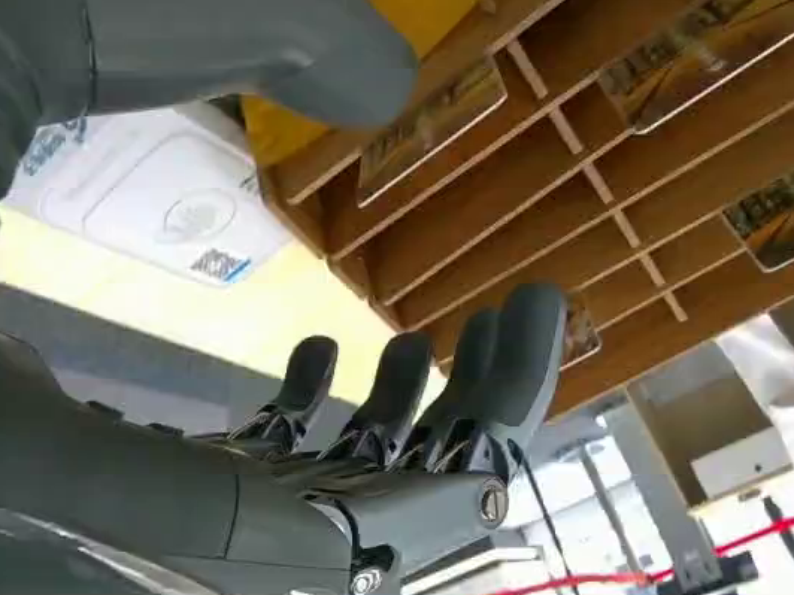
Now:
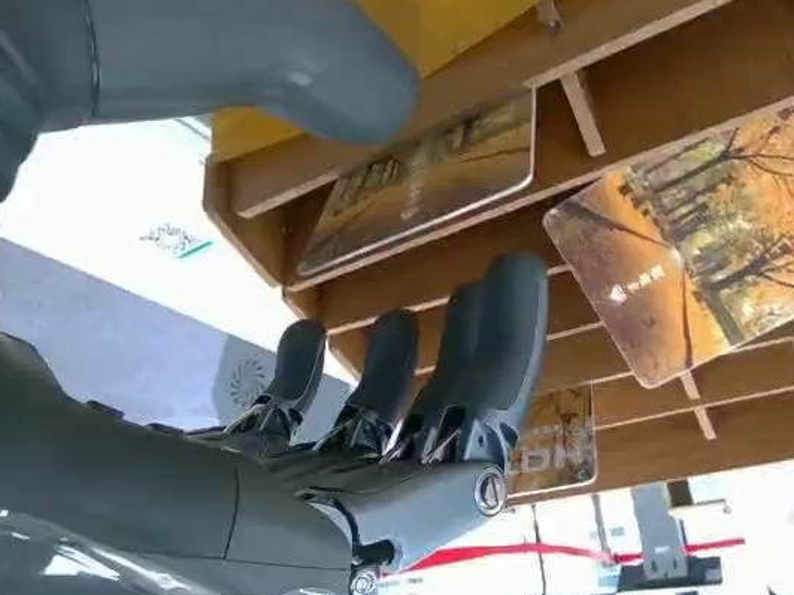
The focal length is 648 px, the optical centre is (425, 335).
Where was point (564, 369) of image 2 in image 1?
[556, 283]
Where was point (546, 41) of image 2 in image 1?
[491, 22]
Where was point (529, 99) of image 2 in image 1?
[489, 63]
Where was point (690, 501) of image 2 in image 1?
[704, 497]
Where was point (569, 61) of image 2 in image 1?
[508, 32]
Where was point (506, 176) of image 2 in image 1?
[489, 100]
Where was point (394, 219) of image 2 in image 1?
[418, 152]
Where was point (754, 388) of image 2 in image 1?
[703, 264]
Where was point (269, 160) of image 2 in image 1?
[304, 156]
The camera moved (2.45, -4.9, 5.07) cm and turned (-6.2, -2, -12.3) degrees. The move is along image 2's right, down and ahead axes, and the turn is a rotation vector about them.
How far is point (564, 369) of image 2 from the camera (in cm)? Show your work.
Same point in image 1: (556, 283)
Lens distortion: small
Corrected for the turn = (556, 283) rotated by (6.2, 2, 12.3) degrees = (597, 244)
Parallax in y = 244 - 369 = -125 px
Pixels from centre = 244 - 335 = -91 px
Depth = (focal length * move down - pixels from centre * move ahead) / parallax = (648 * (-4.9) - (-91) * 5.07) / (-125) = (-3175.2 - (-461.37)) / (-125) = -2713.83 / (-125) = 21.7 cm
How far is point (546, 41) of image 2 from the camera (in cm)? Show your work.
Same point in image 1: (491, 22)
Lens distortion: small
Corrected for the turn = (491, 22) rotated by (6.2, 2, 12.3) degrees = (596, -46)
Parallax in y = -46 - 41 = -87 px
Pixels from centre = -46 - 335 = -381 px
Depth = (focal length * move down - pixels from centre * move ahead) / parallax = (648 * (-4.9) - (-381) * 5.07) / (-87) = (-3175.2 - (-1931.67)) / (-87) = -1243.53 / (-87) = 14.3 cm
